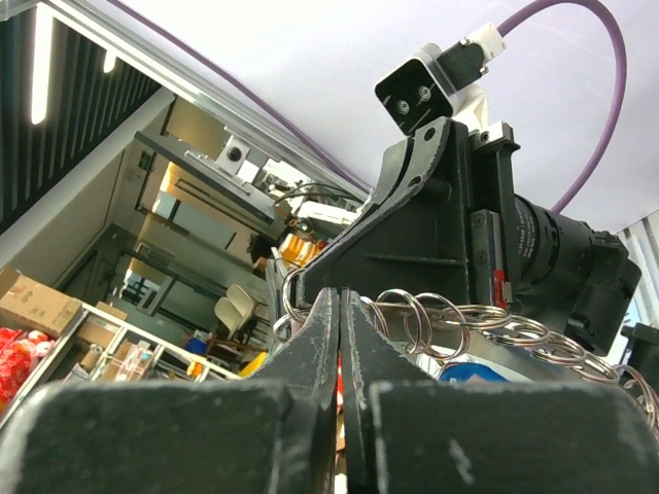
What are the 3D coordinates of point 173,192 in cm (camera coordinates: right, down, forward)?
(-182.3, -63.4, 526.5)

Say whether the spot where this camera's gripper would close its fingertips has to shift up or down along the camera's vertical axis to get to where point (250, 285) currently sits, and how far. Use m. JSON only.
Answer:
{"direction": "down", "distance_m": 0.481}

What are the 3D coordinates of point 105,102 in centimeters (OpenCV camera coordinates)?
(-214.1, -138.6, 430.8)

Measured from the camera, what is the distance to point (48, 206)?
4003 millimetres

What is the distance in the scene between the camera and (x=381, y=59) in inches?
22.77

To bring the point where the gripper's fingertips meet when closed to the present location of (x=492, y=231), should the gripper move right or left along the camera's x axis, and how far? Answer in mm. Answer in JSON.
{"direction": "right", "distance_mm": 72}

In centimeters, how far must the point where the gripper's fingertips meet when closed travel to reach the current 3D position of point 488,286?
8.1

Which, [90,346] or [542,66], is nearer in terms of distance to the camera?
[542,66]

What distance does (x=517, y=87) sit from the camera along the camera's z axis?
56.4cm

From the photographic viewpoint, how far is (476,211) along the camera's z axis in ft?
0.72

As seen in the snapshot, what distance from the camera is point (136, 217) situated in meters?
5.25

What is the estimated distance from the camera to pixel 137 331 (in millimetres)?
3530

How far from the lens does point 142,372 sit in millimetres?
3372

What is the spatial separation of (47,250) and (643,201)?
4749 millimetres

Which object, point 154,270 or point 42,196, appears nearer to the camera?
point 42,196

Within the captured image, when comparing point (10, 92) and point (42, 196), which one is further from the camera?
point (42, 196)

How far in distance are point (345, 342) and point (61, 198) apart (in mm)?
4699

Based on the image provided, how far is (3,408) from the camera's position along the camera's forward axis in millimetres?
2742

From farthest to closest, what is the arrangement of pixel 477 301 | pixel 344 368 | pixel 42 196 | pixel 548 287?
pixel 42 196 > pixel 548 287 > pixel 477 301 > pixel 344 368

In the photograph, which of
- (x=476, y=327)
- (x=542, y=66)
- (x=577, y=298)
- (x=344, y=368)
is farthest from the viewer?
(x=542, y=66)

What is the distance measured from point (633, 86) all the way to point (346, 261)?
54.2 cm

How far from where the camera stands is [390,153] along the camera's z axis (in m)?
0.25

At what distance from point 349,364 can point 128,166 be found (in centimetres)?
550.7

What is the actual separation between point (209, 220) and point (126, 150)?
1.19 m

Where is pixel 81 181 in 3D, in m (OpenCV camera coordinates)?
(-2.344, -0.620, 4.273)

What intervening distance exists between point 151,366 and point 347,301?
372.8 centimetres

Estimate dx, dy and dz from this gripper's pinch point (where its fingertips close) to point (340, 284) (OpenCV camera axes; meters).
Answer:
(0.001, -0.003, 0.033)
